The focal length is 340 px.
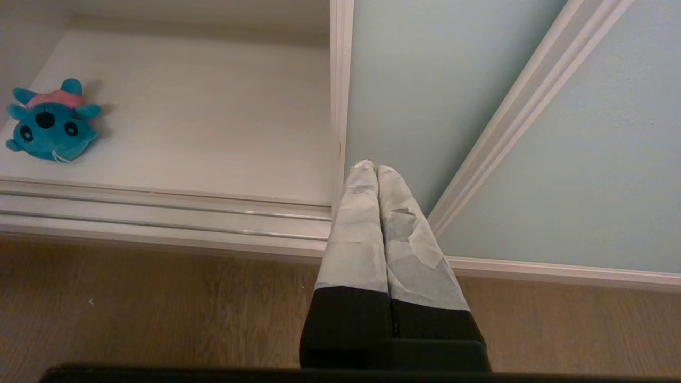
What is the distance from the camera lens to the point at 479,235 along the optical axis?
545 mm

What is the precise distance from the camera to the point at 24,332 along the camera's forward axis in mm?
609

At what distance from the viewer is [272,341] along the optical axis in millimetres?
616

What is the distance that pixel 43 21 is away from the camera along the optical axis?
0.78 m

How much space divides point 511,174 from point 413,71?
17.3cm

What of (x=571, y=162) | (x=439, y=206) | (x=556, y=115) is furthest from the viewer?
(x=439, y=206)

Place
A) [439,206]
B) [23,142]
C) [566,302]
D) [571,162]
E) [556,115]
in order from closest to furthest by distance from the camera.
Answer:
1. [556,115]
2. [571,162]
3. [439,206]
4. [23,142]
5. [566,302]

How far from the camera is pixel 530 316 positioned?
0.66 metres

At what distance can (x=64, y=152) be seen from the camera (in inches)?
25.29

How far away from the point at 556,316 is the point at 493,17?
63.7cm

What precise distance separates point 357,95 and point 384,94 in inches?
1.05

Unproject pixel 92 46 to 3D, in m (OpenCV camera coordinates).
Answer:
(-0.591, -0.352, 0.810)

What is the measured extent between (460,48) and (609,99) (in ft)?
0.42

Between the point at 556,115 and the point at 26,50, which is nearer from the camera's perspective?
the point at 556,115

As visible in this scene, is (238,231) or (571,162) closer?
(571,162)

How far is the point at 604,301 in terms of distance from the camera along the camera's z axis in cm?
68.5

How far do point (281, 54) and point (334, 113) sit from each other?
0.55 m

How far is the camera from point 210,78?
2.557ft

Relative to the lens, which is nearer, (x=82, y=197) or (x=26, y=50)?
(x=82, y=197)

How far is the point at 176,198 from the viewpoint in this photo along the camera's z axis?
666 mm

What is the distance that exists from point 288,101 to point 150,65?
340 mm

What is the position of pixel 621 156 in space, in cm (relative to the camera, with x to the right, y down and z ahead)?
(28.5, -3.8, 34.4)

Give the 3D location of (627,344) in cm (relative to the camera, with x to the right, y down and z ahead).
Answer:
(55.0, 29.0, 65.1)
